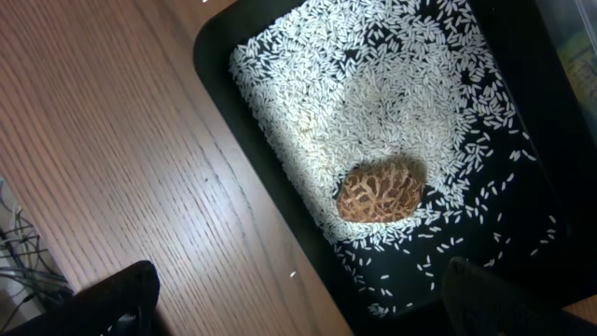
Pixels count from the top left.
Operator: What is the distance that the fingertips are from the shallow black tray seen at 556,275?
1) 235mm 2) 353mm
Robot: 1
